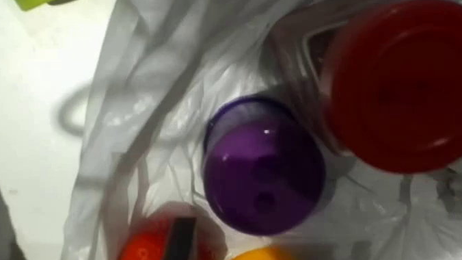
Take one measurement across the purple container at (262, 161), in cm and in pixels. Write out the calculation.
Actual size: about 4.3 cm
Edge pixels: (204, 166), (324, 166)
Size in the image = 324 - 204 = 120 px
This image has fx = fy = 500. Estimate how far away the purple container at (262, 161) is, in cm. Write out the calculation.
Depth = focal length * actual size / size in the image = 500 * 4.3 / 120 = 17.9 cm
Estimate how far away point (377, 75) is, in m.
0.12
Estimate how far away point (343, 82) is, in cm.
12.0
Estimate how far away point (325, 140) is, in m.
0.16
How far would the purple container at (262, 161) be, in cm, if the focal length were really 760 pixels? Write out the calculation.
Depth = focal length * actual size / size in the image = 760 * 4.3 / 120 = 27.2 cm
